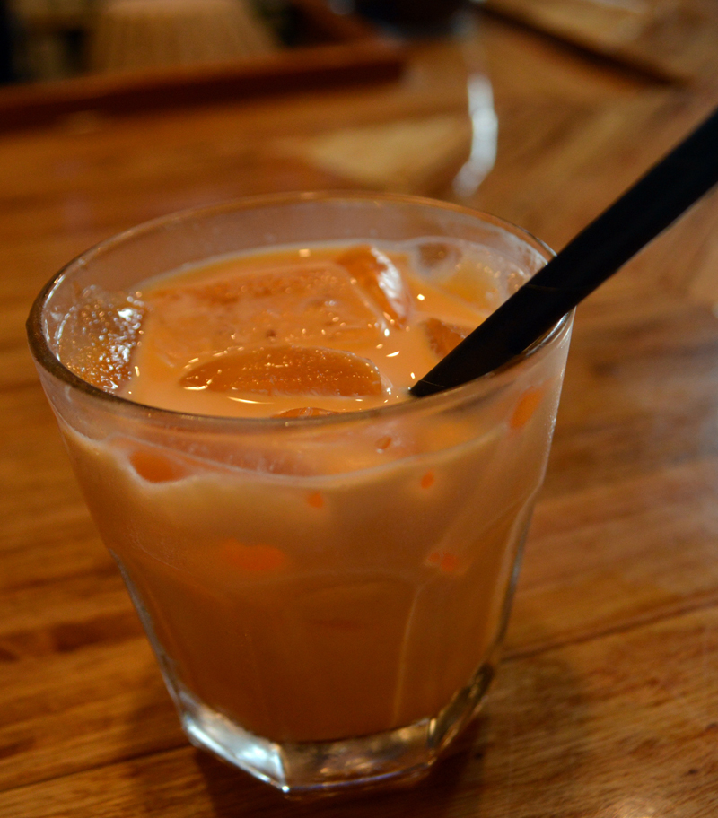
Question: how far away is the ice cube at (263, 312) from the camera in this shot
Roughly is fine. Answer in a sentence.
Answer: The depth of the ice cube at (263, 312) is 23 cm.

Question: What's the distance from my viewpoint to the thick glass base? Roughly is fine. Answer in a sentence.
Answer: The thick glass base is at a depth of 23 cm.

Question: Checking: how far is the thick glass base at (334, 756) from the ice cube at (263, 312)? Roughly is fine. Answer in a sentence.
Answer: A string stretched from the thick glass base at (334, 756) to the ice cube at (263, 312) would measure 8 cm.

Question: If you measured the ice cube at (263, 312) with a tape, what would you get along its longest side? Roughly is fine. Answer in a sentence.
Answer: Measured end to end, the ice cube at (263, 312) is approximately 4 cm.

